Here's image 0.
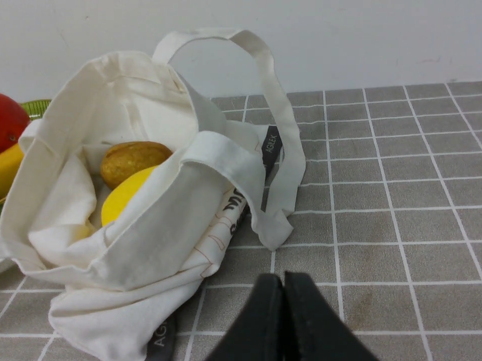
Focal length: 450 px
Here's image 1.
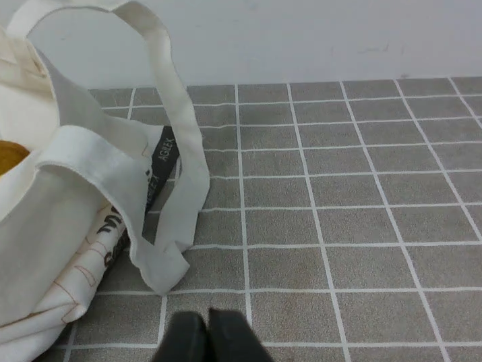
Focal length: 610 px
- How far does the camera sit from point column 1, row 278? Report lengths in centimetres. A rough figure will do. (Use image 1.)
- The depth of point column 1, row 278 is 28 cm.
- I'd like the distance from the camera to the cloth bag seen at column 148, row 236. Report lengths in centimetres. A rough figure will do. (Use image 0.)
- Seen from the camera, the cloth bag seen at column 148, row 236 lies at a depth of 29 cm.
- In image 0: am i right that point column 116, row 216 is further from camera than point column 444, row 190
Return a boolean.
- false
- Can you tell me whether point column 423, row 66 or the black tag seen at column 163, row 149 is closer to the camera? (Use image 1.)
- For point column 423, row 66 versus the black tag seen at column 163, row 149, closer to the camera is the black tag seen at column 163, row 149.
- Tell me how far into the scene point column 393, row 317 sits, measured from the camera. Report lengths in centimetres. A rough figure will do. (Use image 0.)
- Seen from the camera, point column 393, row 317 lies at a depth of 29 cm.
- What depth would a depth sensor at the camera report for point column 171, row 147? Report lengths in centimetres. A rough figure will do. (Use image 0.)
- The camera depth at point column 171, row 147 is 45 cm.
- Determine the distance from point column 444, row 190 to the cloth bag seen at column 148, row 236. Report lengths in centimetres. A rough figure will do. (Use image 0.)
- The distance from point column 444, row 190 to the cloth bag seen at column 148, row 236 is 26 cm.
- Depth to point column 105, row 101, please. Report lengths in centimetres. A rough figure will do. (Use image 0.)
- Point column 105, row 101 sits 47 cm from the camera.
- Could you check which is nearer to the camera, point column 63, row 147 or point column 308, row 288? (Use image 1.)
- Point column 63, row 147 and point column 308, row 288 differ in depth, and the closer of them is point column 63, row 147.
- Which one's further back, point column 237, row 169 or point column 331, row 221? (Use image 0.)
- Checking point column 237, row 169 against point column 331, row 221, the farther from the camera turns out to be point column 331, row 221.
